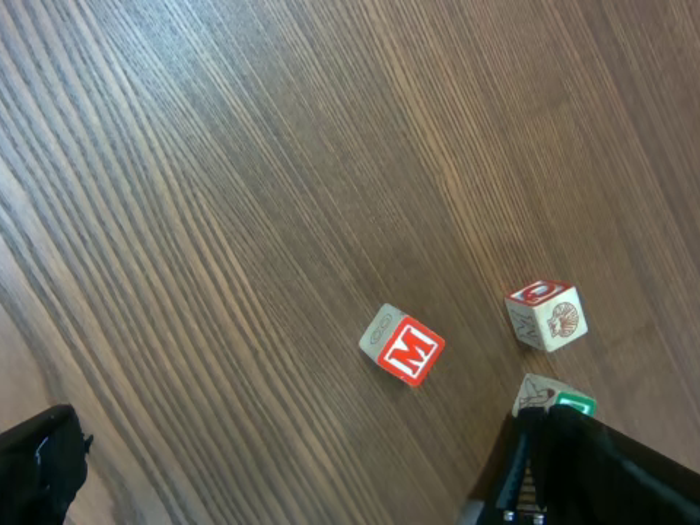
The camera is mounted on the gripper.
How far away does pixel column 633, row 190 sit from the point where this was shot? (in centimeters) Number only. 32
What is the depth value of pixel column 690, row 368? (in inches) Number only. 14
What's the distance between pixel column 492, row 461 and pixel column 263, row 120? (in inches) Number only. 10
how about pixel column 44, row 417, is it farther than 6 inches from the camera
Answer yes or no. no
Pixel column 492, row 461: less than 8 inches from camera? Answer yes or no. no
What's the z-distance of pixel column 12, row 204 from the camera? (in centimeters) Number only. 22
